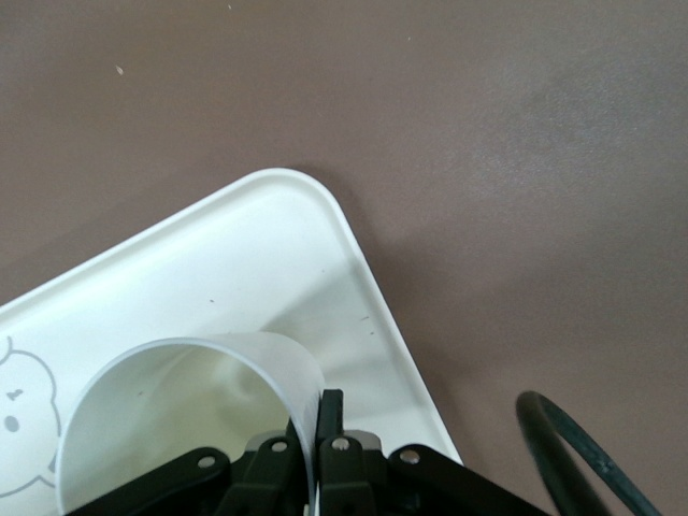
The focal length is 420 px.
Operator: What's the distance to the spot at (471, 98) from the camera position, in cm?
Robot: ~19.3 cm
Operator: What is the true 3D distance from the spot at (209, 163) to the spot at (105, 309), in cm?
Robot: ~9.5 cm
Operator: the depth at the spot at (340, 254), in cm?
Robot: ~20.0 cm
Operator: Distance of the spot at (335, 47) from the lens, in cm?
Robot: ~19.8 cm
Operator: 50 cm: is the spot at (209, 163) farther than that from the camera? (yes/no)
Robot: No
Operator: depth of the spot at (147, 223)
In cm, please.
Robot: ~21.6 cm
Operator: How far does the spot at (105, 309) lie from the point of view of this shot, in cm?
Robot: ~21.8 cm
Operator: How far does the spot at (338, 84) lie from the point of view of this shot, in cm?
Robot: ~19.9 cm
